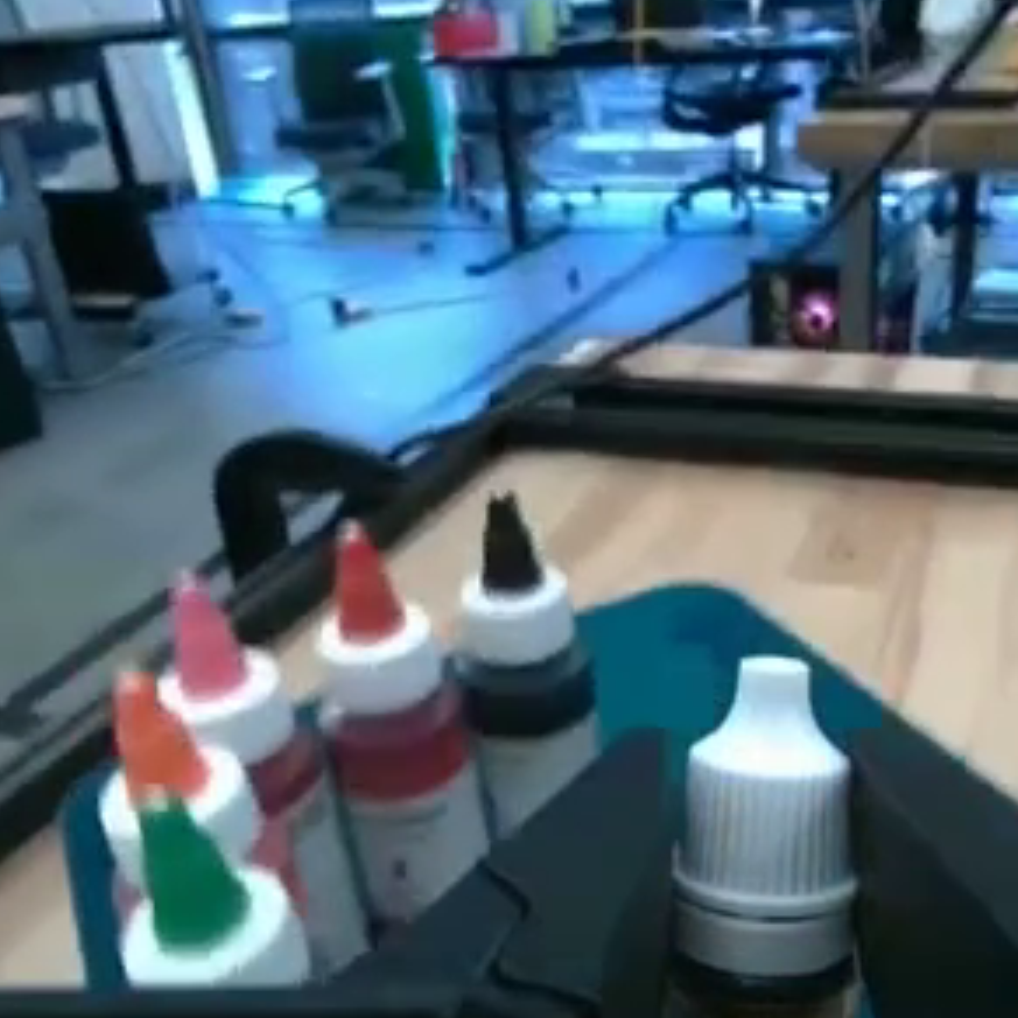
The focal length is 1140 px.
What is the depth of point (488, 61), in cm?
382.5
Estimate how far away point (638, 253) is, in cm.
431.0
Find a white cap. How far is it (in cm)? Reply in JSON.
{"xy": [764, 869], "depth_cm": 9.6}
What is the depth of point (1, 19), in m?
3.750
